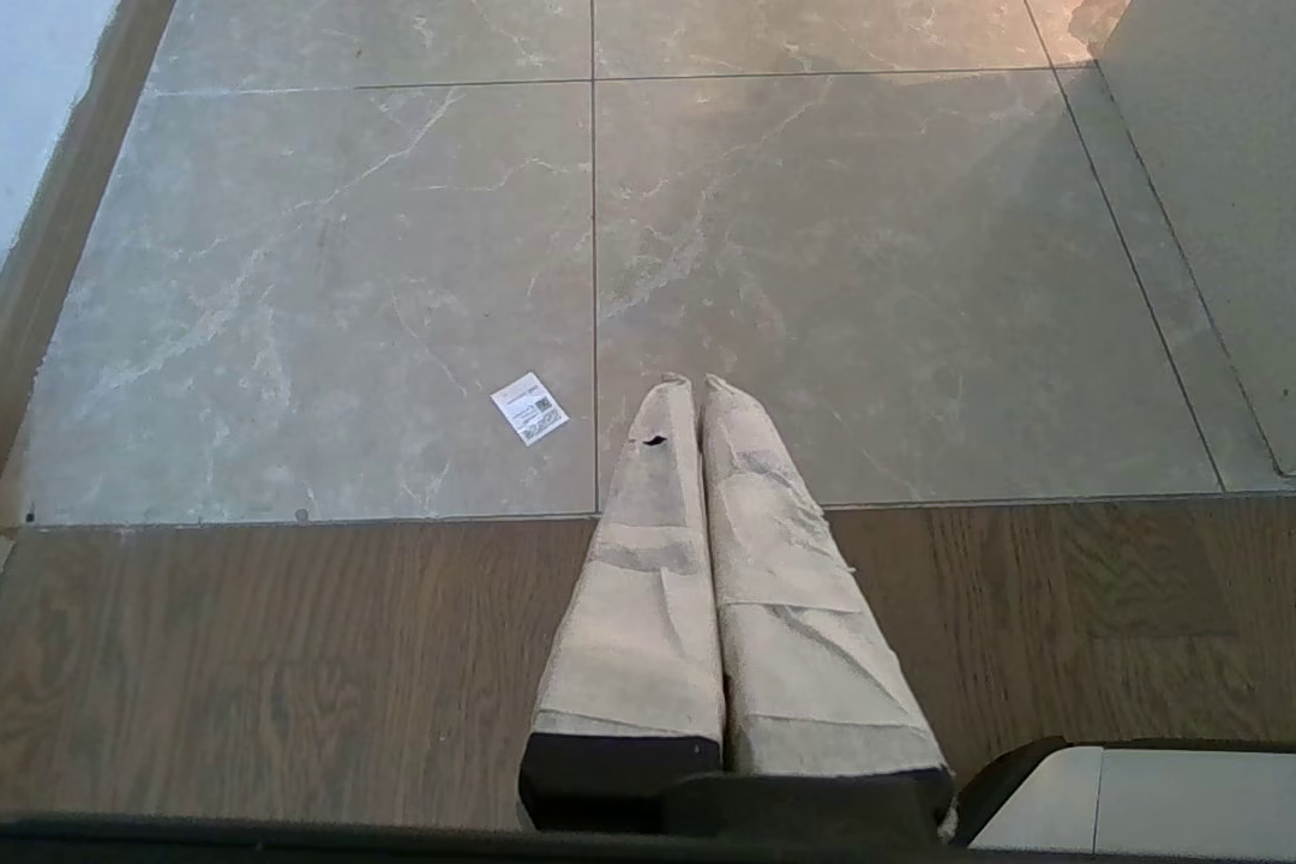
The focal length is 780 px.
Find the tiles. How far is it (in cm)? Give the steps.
Position in the image: (357, 299)
Endpoints: (65, 308), (590, 299)
Size in the image = √((590 - 65)² + (308 - 299)²) = 525 px
Real size ≈ 58.2 cm
Distance = focal length × real size / size in the image = 780 × 58.2 / 525 = 86.5 cm
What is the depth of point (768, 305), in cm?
85.8
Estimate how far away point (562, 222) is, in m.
0.915
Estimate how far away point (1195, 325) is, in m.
0.839
